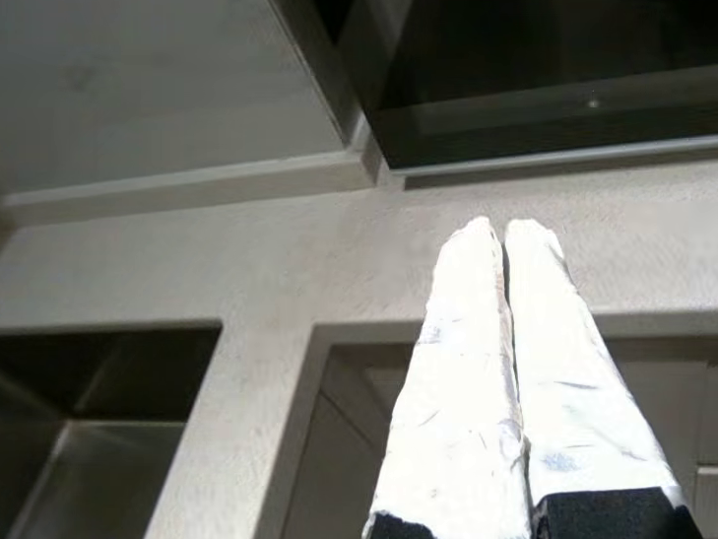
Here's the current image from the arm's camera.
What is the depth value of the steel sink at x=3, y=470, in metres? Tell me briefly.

The estimated depth of the steel sink at x=3, y=470 from the camera is 0.913 metres.

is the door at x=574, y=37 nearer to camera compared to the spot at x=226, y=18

Yes

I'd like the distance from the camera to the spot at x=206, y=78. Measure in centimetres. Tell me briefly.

The spot at x=206, y=78 appears at a camera distance of 64.6 centimetres.

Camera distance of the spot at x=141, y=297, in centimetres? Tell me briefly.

From the lens, the spot at x=141, y=297 is about 72.8 centimetres away.

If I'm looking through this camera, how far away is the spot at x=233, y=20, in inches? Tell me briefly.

The z-distance from the camera to the spot at x=233, y=20 is 23.0 inches.

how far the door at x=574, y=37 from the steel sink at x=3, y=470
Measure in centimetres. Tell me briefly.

The Euclidean distance from the door at x=574, y=37 to the steel sink at x=3, y=470 measures 89.6 centimetres.

